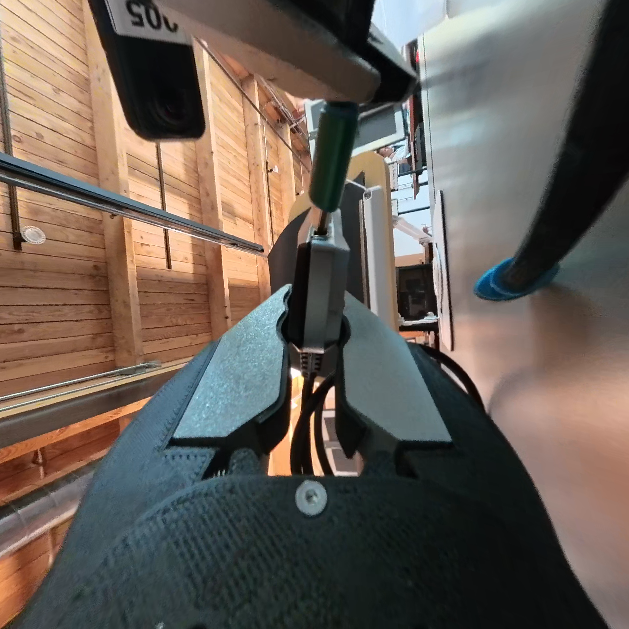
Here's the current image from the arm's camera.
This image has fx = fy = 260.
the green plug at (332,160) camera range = 77 mm.
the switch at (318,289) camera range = 85 mm.
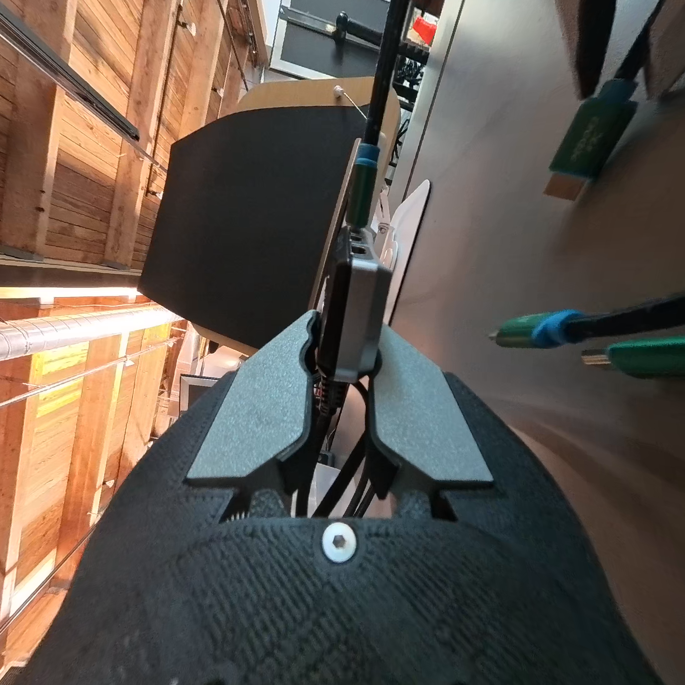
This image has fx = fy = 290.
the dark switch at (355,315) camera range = 84 mm.
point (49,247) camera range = 2860 mm.
